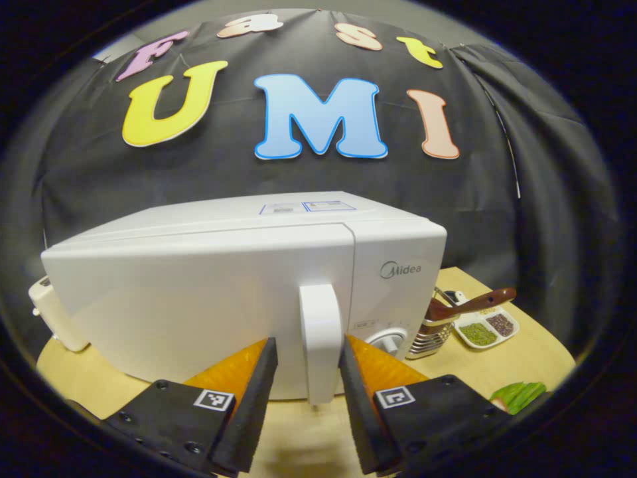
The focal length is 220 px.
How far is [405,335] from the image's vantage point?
0.531 feet

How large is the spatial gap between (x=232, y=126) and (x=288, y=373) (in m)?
0.568

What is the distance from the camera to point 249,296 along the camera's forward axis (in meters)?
0.117

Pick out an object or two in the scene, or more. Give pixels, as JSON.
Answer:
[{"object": "pale wooden table", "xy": [530, 358]}]

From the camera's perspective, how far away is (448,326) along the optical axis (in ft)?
0.823

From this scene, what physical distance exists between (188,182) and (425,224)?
1.682ft

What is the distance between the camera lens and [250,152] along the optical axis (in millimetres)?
458

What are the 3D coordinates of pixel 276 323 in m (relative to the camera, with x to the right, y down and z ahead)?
(-0.027, 0.063, 0.127)

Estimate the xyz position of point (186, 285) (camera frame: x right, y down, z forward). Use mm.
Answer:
(-79, 32, 107)

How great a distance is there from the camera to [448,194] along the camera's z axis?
56.0 centimetres

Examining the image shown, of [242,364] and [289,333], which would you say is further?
[289,333]

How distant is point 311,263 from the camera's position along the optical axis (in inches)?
4.67

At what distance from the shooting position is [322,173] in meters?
0.501

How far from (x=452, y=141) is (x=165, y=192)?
87.8 centimetres

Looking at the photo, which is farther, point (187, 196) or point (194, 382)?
point (187, 196)

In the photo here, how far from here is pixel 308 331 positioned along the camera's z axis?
0.336ft

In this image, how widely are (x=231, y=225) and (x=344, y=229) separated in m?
0.075

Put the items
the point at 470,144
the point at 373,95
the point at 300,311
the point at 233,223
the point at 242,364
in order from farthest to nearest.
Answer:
the point at 470,144 → the point at 373,95 → the point at 233,223 → the point at 300,311 → the point at 242,364
